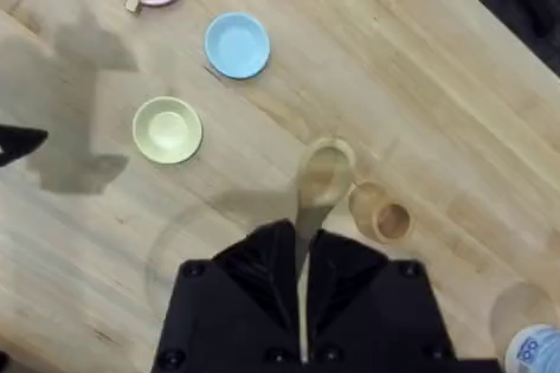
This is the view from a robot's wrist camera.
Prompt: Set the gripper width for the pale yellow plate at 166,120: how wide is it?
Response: It measures about 7.9 cm.

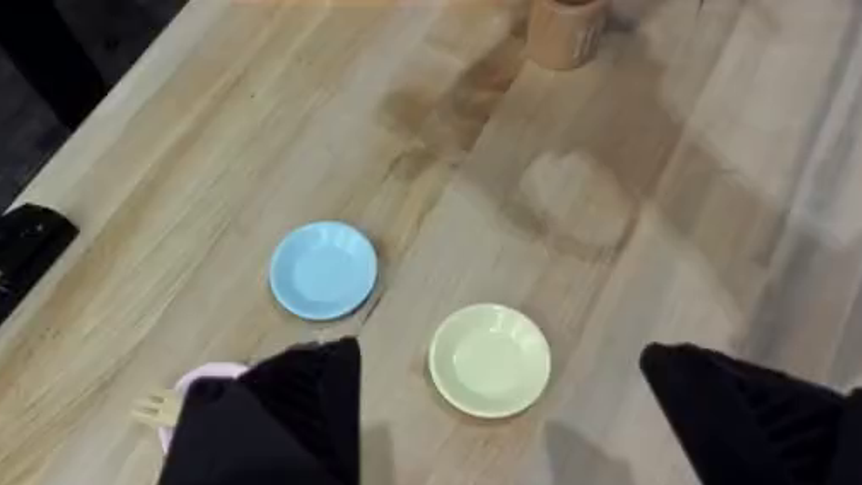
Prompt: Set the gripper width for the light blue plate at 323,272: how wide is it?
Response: It measures about 7.8 cm.

